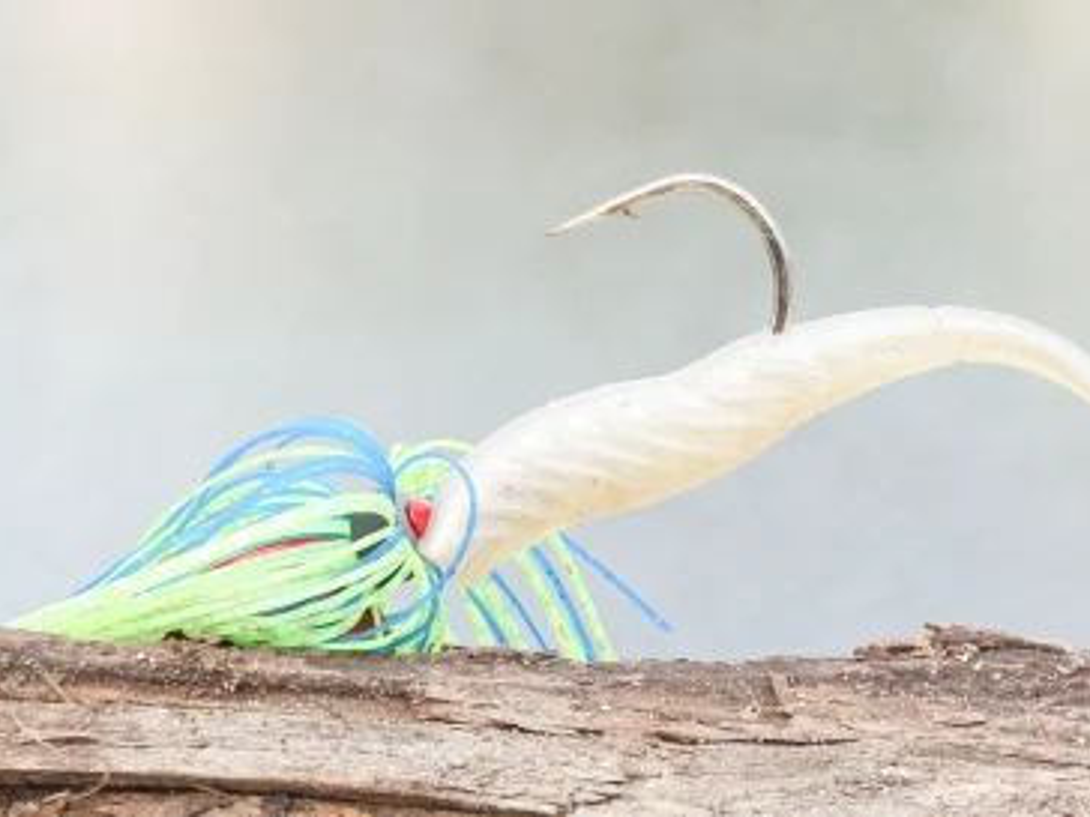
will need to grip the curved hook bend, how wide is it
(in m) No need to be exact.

0.02 meters

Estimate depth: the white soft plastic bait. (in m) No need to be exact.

0.31 meters

